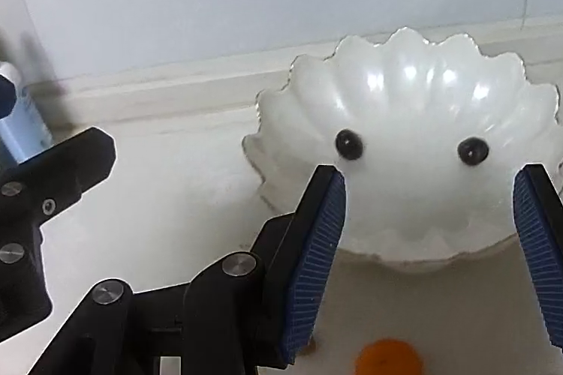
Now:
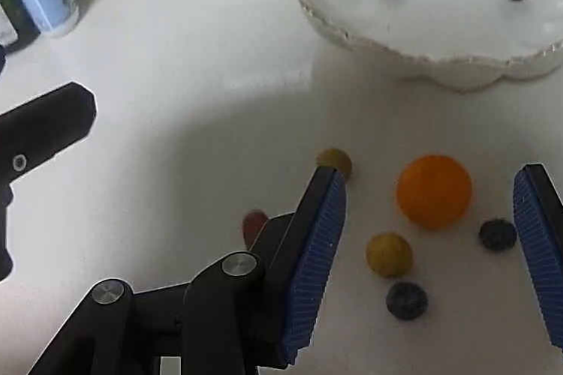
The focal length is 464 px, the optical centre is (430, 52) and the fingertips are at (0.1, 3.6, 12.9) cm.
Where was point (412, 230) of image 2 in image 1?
out of view
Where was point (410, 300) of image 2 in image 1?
out of view
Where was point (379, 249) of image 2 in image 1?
out of view
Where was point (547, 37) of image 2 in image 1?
[499, 211]
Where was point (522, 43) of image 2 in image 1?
[475, 216]
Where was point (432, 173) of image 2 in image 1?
[386, 355]
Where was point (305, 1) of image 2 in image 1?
[265, 188]
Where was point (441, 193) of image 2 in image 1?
[395, 372]
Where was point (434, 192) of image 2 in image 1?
[389, 371]
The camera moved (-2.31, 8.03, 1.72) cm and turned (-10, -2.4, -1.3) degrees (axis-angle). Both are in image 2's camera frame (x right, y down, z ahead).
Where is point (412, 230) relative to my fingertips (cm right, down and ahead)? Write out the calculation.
In image 1: out of view, so can't triangulate
Depth ≈ 27.1 cm
Right of the camera ≈ -1.1 cm
Down from the camera ≈ 11.0 cm
Offset = (right, down, depth) − fingertips = (-1.1, 11.0, 27.1) − (0.1, 3.6, 12.9) = (-1.2, 7.4, 14.2) cm
Would closing now pinch that exact spot? no
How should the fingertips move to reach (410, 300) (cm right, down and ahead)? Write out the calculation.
In image 1: out of view, so can't triangulate
Depth ≈ 22.5 cm
Right of the camera ≈ -1.0 cm
Down from the camera ≈ 13.4 cm
Offset = (right, down, depth) − fingertips = (-1.0, 13.4, 22.5) − (0.1, 3.6, 12.9) = (-1.1, 9.8, 9.6) cm
Would closing now pinch that exact spot? no
